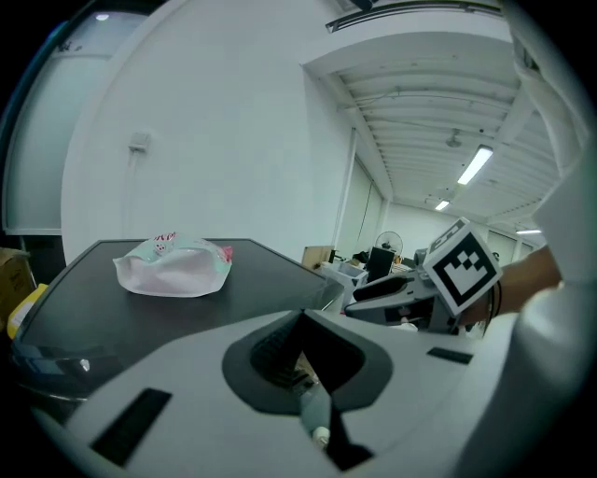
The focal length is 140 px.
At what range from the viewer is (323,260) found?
5.684 ft

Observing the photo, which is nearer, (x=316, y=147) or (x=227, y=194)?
(x=227, y=194)

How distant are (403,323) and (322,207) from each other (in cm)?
144.8

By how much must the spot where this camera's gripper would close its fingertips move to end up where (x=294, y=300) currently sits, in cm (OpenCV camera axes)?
(-1.5, 5.6, 13.3)

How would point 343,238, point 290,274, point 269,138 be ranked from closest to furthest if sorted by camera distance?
point 290,274, point 269,138, point 343,238

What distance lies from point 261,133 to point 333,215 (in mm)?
1232

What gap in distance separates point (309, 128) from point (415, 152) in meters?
2.254

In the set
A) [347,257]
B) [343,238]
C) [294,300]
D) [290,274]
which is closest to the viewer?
[294,300]

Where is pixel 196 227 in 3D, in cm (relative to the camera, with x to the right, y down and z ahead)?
(-55.1, -6.7, 66.3)

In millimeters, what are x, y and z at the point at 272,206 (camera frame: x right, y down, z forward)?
(-187, -243, 1010)

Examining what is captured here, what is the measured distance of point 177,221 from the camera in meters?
0.584

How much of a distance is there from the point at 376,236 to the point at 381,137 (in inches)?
130.47

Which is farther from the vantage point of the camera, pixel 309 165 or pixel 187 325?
pixel 309 165

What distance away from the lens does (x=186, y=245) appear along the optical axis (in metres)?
0.188

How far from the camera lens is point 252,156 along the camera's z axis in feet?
2.566

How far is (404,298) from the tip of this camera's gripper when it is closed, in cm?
11.3

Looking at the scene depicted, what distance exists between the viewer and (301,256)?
1.432m

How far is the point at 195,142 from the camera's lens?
1.745 feet

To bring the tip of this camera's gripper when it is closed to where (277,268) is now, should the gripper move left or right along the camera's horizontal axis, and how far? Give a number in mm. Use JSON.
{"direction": "left", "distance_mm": 65}

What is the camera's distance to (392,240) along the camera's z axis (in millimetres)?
3045

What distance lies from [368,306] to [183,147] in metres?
0.911

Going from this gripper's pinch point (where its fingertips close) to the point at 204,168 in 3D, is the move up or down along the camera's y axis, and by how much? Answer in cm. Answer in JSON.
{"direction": "up", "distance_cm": 42.7}

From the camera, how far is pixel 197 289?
18.2cm

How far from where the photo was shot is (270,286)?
0.913ft

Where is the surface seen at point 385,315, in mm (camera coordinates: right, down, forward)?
(102, 88, 138)

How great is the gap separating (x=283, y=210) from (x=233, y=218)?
407 millimetres

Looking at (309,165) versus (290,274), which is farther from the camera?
(309,165)
